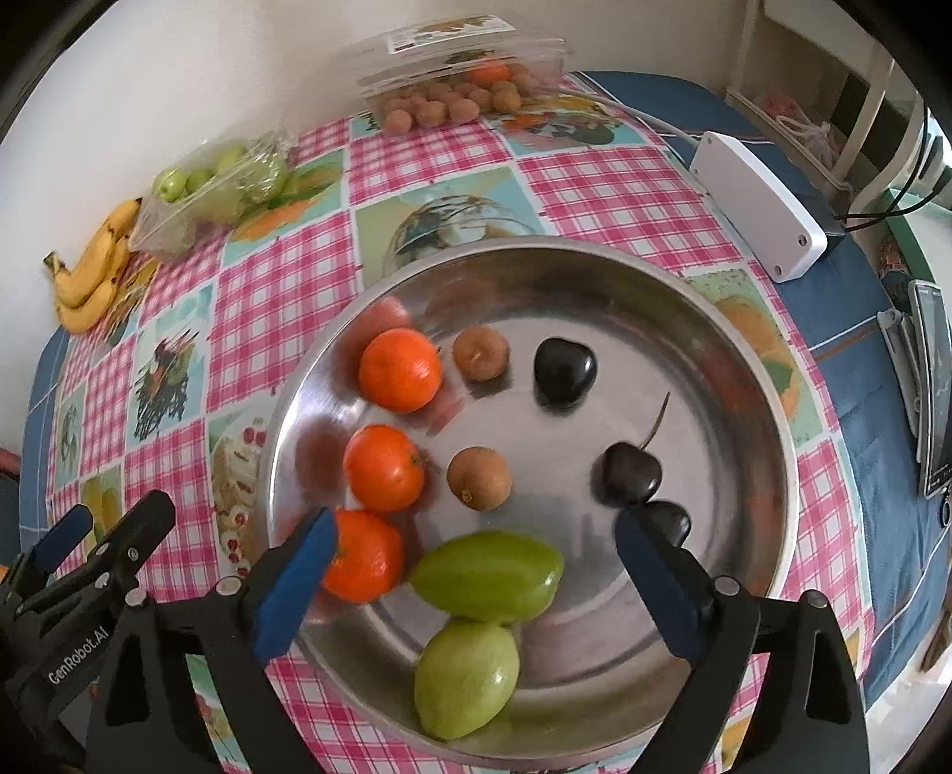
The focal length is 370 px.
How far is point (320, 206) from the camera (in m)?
0.23
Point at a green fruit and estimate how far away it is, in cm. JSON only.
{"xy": [481, 576], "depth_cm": 11.9}
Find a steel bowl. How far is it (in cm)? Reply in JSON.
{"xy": [600, 678], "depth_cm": 12.3}
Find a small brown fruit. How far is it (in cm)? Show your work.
Position in the image: (477, 474)
Endpoints: (467, 448), (491, 509)
Size in the image = sqrt((491 - 467)^2 + (509 - 448)^2) = 66 px
Real size: about 2.6 cm
Distance = focal length * real size / size in the image = 370 * 2.6 / 66 = 14.6 cm
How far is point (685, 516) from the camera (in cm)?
12.5
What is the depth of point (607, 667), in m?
0.13
